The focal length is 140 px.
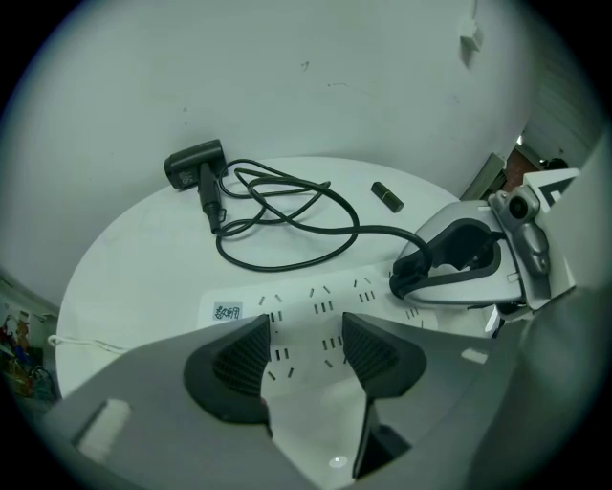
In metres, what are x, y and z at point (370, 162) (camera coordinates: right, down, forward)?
(0.204, -0.259, 0.402)

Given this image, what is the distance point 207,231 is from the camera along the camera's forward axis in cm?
18.4

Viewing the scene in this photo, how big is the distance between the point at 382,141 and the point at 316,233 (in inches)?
15.59

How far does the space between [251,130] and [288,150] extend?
10.2 cm

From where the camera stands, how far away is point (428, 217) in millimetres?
248

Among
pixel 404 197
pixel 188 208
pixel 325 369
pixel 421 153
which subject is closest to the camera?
pixel 325 369

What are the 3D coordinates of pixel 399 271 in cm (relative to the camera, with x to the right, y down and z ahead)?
(8.3, 2.5, 11.5)

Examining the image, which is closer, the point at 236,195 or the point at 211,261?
the point at 211,261

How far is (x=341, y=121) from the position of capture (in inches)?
11.43

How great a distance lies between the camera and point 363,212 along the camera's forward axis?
232 millimetres

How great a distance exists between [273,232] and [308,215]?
0.058 m

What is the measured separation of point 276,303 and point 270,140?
34.5 cm

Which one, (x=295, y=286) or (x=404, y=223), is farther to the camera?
(x=404, y=223)

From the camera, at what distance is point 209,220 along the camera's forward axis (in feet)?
0.587

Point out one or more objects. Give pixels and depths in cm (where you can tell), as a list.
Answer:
- power strip (308,300): 11.7 cm
- desk (135,278)

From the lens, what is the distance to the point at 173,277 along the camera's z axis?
14.2 centimetres

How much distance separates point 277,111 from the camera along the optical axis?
24.1 cm

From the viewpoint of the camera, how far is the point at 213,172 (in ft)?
0.766
